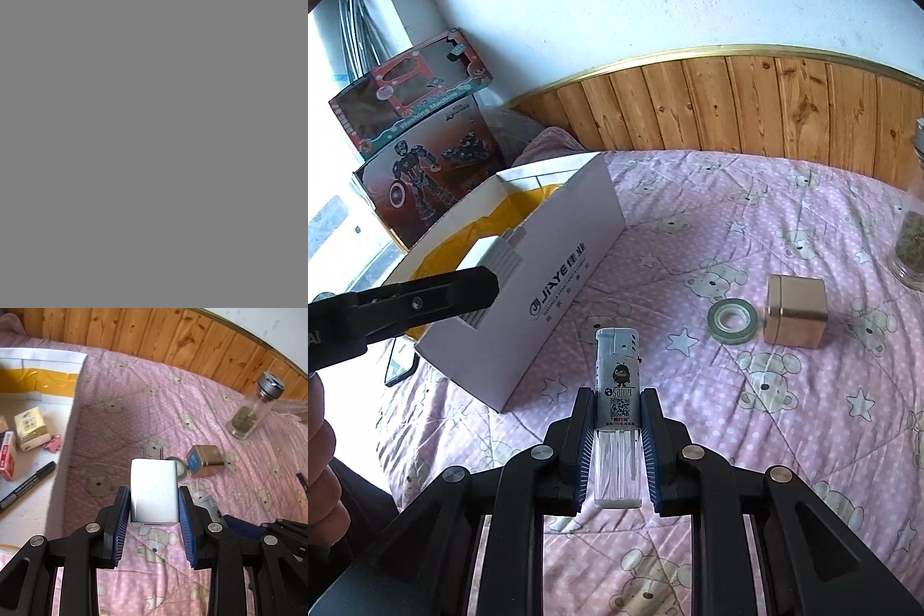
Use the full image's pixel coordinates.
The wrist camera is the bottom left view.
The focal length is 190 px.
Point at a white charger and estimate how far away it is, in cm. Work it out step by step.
Location: (153, 491)
Edges: (130, 491), (177, 490)
Apparent size = √((177 - 130)² + (491 - 490)²) = 47 px
Real size ≈ 2.9 cm
Depth = focal length · real size / apparent size = 190 · 2.9 / 47 = 11.7 cm
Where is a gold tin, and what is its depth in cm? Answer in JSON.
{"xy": [205, 460], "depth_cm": 31.4}
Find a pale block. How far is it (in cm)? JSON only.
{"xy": [1, 425], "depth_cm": 23.1}
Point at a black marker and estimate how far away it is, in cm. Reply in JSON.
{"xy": [22, 490], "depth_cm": 21.6}
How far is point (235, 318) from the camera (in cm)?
45.7
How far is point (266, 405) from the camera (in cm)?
39.1
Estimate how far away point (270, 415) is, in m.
0.642
